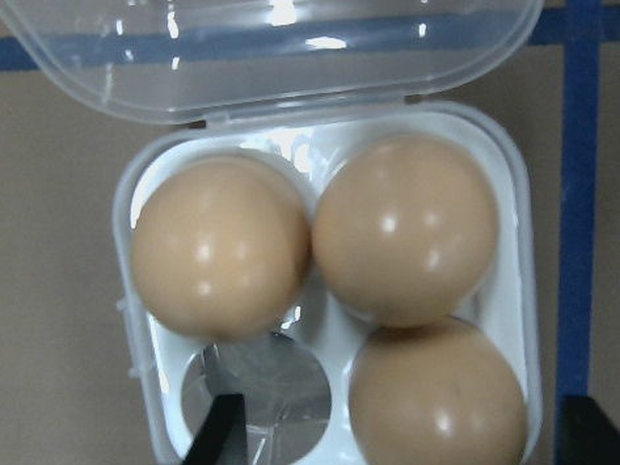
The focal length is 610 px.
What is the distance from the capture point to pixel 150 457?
0.20 meters

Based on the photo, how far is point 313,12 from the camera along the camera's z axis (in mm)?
168

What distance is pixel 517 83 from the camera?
16.8cm

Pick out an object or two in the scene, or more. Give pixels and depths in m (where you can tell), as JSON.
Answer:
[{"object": "egg", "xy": [439, 410], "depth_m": 0.134}, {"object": "small clear tray", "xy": [517, 235]}]

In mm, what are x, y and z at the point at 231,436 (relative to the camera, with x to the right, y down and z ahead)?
(-17, 44, 131)

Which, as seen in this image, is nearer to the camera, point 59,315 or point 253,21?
point 253,21

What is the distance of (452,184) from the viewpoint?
12.6cm

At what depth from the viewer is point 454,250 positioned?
0.12m

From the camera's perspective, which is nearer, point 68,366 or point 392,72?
point 392,72

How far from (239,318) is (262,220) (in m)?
0.02

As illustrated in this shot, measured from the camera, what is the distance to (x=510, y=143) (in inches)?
6.63

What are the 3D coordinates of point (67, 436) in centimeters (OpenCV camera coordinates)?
(-7.9, 6.7, 20.4)

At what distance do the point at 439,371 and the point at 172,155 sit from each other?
91 millimetres

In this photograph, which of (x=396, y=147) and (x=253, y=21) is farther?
(x=253, y=21)

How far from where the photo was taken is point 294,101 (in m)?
0.17

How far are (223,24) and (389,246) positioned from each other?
0.09 m

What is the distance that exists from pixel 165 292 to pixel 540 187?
109 millimetres

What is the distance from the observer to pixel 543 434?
0.19 m
